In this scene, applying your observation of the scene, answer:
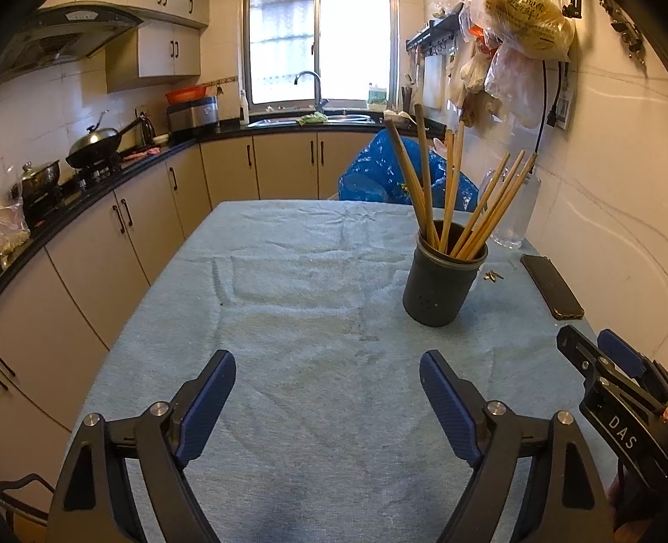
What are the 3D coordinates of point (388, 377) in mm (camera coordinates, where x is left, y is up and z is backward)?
(-54, -103, -241)

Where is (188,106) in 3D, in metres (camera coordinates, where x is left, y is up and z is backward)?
(0.826, 0.956, -1.141)

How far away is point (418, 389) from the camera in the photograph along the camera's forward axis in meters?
0.230

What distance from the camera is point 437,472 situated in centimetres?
16.2

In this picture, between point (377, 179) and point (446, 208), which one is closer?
point (446, 208)

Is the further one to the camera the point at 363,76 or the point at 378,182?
the point at 363,76

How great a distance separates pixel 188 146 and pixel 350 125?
90.7 cm

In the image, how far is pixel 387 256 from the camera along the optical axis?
0.404 m

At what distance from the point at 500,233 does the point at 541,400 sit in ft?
1.154

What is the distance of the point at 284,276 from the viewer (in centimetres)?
36.0

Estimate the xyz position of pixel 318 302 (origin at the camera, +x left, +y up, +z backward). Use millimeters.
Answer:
(18, -38, -322)

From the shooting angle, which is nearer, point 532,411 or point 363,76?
point 532,411

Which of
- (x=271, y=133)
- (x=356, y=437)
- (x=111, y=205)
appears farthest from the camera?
(x=271, y=133)

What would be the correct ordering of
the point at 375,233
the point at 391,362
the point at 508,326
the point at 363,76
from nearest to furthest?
the point at 391,362, the point at 508,326, the point at 375,233, the point at 363,76

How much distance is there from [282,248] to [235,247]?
81 mm

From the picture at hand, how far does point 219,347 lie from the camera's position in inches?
10.25

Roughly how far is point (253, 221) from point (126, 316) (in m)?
0.856

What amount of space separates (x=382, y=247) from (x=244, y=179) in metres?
1.317

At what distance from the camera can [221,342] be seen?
10.51 inches

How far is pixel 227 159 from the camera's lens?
1.389m

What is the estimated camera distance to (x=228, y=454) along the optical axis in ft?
0.562

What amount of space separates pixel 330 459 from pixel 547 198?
745 mm

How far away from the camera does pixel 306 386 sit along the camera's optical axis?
0.763 ft
